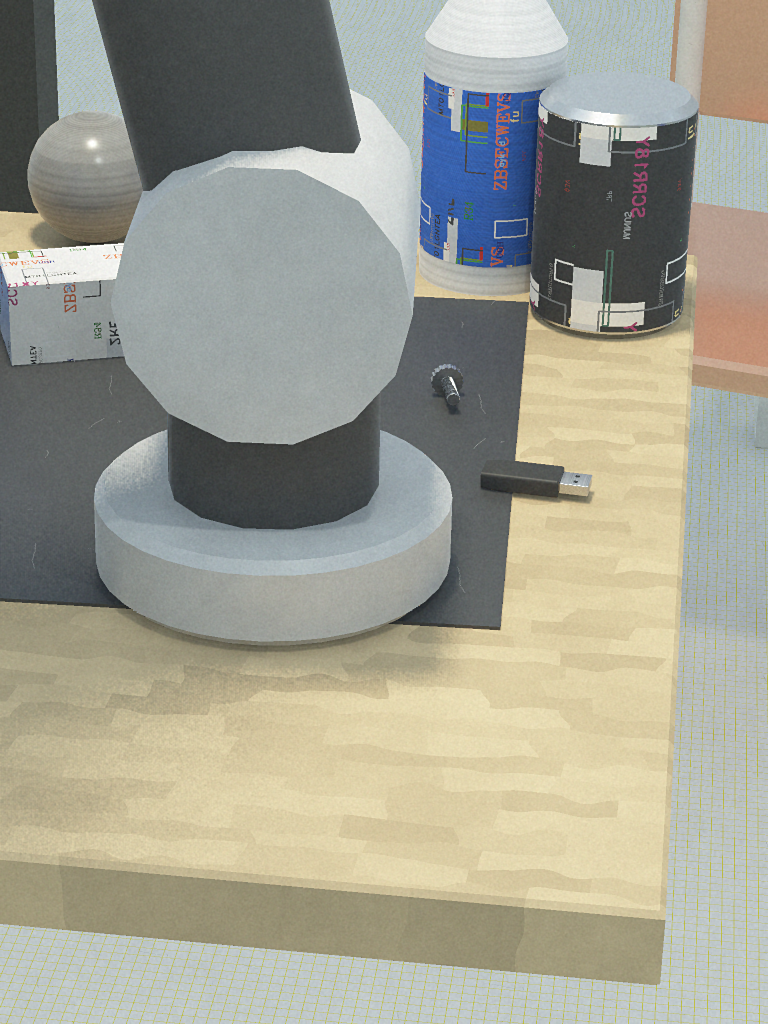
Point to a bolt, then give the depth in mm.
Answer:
(447, 382), 1118 mm

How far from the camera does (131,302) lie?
876 mm

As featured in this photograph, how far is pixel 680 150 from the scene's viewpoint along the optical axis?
1.16 m

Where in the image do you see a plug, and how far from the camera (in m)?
[533, 479], 1.038 m

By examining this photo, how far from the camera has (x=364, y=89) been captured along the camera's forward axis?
459.0cm

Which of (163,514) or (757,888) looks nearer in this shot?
(163,514)

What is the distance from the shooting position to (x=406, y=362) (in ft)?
3.81

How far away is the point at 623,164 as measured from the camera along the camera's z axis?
115.3cm

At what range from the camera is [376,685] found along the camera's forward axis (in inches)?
35.60

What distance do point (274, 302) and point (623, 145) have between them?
326 mm

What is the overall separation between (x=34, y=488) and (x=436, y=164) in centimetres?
29.9

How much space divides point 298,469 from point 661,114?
1.059 feet

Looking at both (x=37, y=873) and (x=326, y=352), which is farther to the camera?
(x=326, y=352)

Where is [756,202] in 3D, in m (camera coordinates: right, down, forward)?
(0.601, -0.499, 4.084)

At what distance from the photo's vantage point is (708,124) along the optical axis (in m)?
4.45

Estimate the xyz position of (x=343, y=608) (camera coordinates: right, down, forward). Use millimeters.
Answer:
(-15, 35, 921)

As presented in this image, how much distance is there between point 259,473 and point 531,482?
15.7 centimetres

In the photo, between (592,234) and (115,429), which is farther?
(592,234)

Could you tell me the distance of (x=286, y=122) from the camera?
86.9cm
